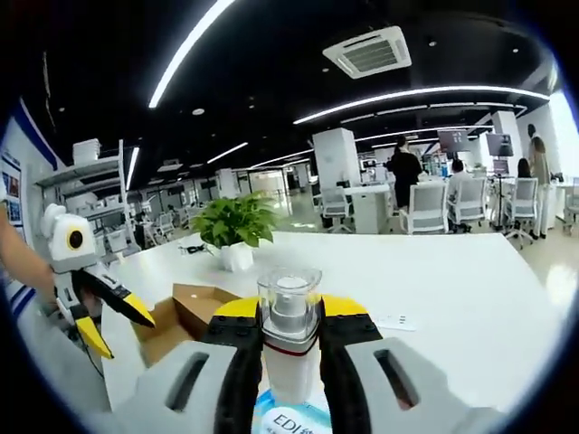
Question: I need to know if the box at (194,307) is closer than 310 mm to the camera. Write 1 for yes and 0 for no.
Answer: 0

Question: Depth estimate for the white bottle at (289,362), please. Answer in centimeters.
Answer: 8.0 cm

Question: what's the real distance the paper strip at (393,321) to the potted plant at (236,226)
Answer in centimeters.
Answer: 62.2 cm

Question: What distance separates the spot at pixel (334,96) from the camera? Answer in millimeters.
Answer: 3120 mm

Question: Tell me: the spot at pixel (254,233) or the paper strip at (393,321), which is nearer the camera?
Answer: the paper strip at (393,321)

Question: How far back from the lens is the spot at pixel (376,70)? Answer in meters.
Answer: 1.840 m

